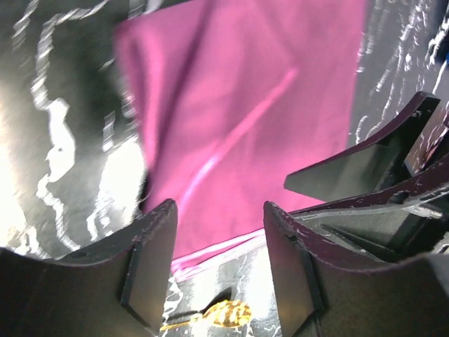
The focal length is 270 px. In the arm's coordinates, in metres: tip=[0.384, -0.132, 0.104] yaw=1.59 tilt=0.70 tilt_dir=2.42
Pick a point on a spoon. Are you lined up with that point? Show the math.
Spoon: at (226, 314)
Where the gripper would land if it went straight down: (167, 159)
Error right in the picture ≈ 0.055 m
Error up in the picture ≈ -0.197 m
Picture right, in the arm's axes = (cos(yaw), sin(yaw)) = (cos(1.59), sin(1.59)) = (-0.019, 1.000)
Picture up, in the arm's axes = (-sin(yaw), cos(yaw)) = (-1.000, -0.019)
Move = error right × picture right + error up × picture up = 0.055 × (-0.019, 1.000) + (-0.197) × (-1.000, -0.019) = (0.196, 0.059) m
Target = tip + move = (0.384, -0.132) + (0.196, 0.059) = (0.580, -0.073) m
Distance to move = √(0.196² + 0.059²) = 0.205 m
Lined up (within 0.02 m)? 0.205 ≥ 0.02, so no
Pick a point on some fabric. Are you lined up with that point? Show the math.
Fabric: at (240, 83)
Where the gripper would land if it went straight down: (167, 159)
Error right in the picture ≈ 0.067 m
Error up in the picture ≈ 0.058 m
Picture right, in the arm's axes = (cos(yaw), sin(yaw)) = (cos(1.59), sin(1.59)) = (-0.019, 1.000)
Picture up, in the arm's axes = (-sin(yaw), cos(yaw)) = (-1.000, -0.019)
Move = error right × picture right + error up × picture up = 0.067 × (-0.019, 1.000) + 0.058 × (-1.000, -0.019) = (-0.059, 0.066) m
Target = tip + move = (0.384, -0.132) + (-0.059, 0.066) = (0.325, -0.066) m
Distance to move = √((-0.059)² + 0.066²) = 0.089 m
Lined up (within 0.02 m)? 0.089 ≥ 0.02, so no
